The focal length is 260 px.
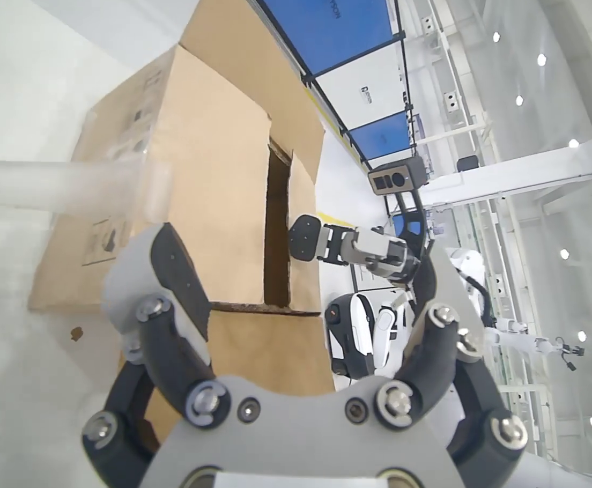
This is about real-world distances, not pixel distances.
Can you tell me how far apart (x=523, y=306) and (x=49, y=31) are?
9.59 metres

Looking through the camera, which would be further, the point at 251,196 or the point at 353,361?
the point at 353,361

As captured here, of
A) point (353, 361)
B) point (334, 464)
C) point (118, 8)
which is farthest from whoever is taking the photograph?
point (353, 361)

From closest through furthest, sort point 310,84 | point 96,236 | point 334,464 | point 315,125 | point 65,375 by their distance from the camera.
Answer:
point 334,464
point 96,236
point 65,375
point 315,125
point 310,84

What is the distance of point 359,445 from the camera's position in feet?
0.19

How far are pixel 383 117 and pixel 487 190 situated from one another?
4.64m

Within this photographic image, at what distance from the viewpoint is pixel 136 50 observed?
0.98 meters

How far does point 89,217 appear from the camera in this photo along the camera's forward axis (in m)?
0.20

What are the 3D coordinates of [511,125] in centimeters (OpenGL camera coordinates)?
(599.4, 330.1, -649.9)

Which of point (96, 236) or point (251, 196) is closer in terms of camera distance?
point (96, 236)

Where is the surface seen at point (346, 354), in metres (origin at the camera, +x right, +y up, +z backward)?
(0.425, -0.937, -2.192)

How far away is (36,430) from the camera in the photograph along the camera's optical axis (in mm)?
219

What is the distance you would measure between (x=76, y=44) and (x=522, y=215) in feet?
31.74

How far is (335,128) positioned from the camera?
12.547 feet

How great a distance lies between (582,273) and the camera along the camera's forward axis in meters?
6.31

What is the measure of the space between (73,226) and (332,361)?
233.4cm

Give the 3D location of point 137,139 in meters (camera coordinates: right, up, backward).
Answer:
(-0.127, 0.084, -0.200)

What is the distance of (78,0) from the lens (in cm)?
78.9

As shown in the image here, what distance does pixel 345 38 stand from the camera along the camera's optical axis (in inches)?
92.43

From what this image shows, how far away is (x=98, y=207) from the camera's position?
0.609ft

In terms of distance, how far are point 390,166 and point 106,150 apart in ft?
0.97

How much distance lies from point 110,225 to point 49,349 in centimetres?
16.3

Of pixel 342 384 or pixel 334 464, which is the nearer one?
pixel 334 464
